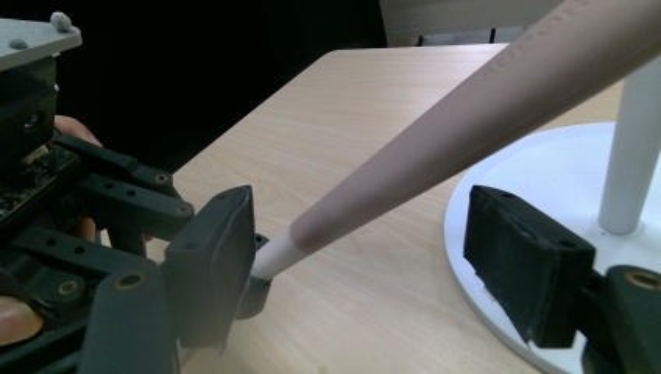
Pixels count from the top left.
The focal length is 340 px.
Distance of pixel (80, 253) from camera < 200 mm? Yes.
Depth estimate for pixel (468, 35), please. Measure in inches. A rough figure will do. About 72 in.
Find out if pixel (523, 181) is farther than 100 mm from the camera Yes.
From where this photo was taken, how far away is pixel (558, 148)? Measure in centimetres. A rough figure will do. About 27 cm.
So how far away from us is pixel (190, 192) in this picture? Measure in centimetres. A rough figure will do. About 48 cm.
